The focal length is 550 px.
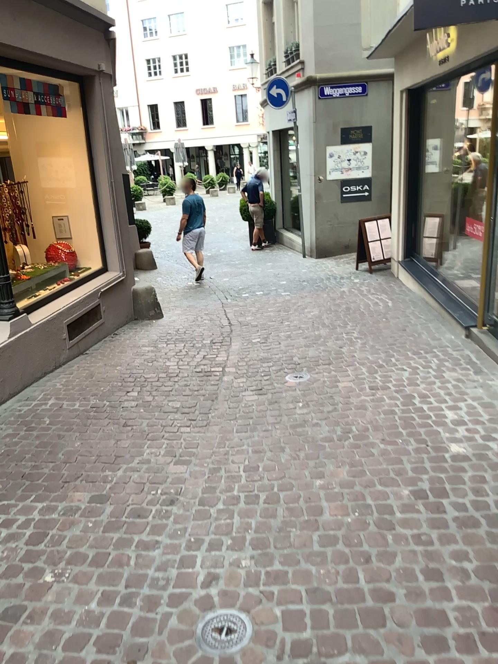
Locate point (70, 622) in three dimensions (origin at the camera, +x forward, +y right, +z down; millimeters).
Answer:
(2062, -665, 1113)

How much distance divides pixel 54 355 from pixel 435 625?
3.83 m

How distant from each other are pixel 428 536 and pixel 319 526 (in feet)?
1.56

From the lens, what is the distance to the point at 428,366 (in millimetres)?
4492

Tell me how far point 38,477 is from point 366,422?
2.01 meters

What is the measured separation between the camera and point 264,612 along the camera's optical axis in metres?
2.05

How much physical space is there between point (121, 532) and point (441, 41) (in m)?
3.10

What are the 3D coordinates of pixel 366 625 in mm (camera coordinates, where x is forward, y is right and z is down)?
(1953, 417, 1063)

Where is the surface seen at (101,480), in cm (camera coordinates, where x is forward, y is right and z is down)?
(306, -81, 86)

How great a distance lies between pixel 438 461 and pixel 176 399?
2.01 meters

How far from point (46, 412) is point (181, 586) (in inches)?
87.2

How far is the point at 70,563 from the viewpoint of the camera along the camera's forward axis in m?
2.38

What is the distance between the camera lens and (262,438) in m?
3.50

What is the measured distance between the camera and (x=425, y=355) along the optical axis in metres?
4.72

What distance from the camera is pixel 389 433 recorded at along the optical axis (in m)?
3.41

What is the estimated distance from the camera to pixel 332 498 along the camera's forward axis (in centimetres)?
275

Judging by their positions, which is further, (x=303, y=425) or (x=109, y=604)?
(x=303, y=425)

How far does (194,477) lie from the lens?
306 centimetres

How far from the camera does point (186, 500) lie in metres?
2.83
